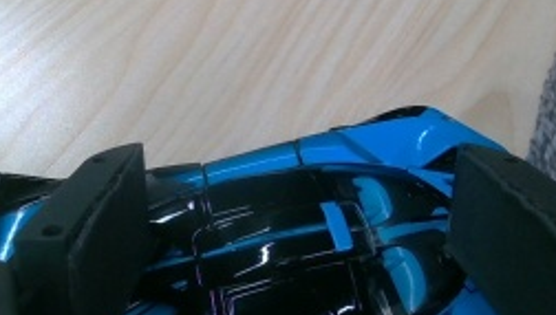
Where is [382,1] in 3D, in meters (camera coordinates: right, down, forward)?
(0.043, -0.065, 0.198)

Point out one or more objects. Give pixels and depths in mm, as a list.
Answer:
- blue toy car [305, 247]: 90 mm

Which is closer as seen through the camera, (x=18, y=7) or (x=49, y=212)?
(x=49, y=212)

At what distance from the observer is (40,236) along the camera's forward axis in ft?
0.206

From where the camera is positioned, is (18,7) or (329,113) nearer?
(329,113)

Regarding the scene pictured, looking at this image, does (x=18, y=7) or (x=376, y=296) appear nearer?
(x=376, y=296)

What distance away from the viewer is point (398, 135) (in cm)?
11.1

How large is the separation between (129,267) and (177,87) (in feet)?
0.338

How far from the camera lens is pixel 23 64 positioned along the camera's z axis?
0.180m

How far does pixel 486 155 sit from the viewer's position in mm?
87

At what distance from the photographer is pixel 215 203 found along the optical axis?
9.6 centimetres

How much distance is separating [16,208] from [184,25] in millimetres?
117

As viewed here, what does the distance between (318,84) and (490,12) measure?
0.080m

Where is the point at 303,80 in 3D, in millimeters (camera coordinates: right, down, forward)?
(9, -28, 173)

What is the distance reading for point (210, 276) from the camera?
86 millimetres

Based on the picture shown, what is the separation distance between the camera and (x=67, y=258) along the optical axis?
0.062 metres

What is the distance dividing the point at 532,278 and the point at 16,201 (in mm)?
94

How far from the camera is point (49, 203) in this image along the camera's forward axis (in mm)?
72
